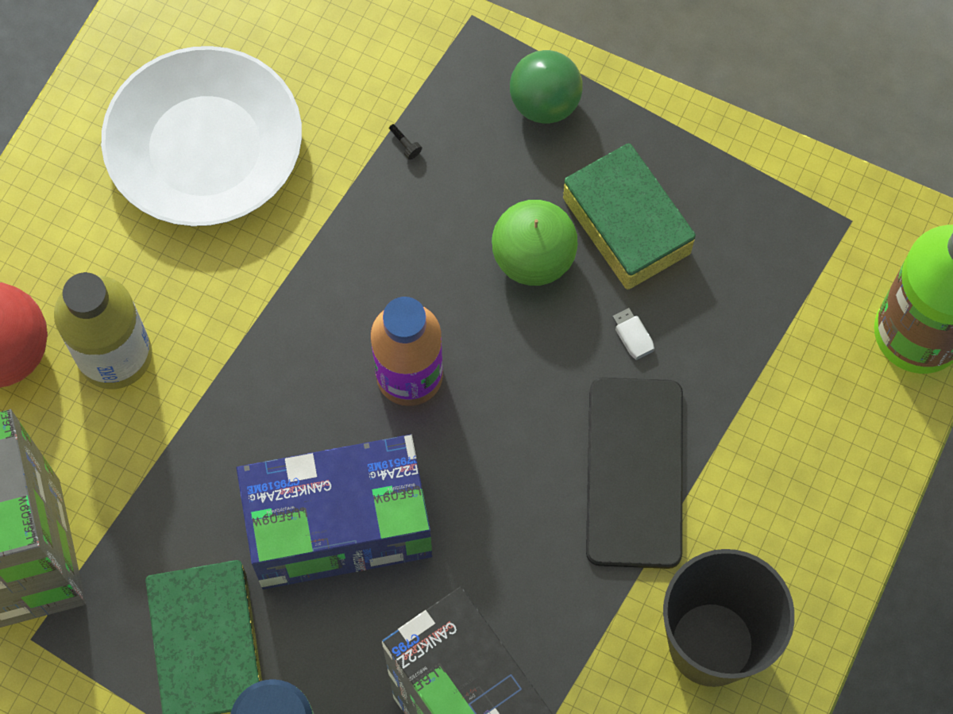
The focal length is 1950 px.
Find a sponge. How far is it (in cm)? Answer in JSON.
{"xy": [202, 637], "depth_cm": 135.6}
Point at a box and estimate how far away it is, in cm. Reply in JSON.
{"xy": [334, 512], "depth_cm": 134.5}
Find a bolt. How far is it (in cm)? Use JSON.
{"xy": [410, 147], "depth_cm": 151.1}
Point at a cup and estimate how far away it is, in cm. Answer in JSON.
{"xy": [727, 616], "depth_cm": 139.2}
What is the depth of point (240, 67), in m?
1.53
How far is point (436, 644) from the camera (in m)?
1.19
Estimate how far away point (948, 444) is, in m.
2.28
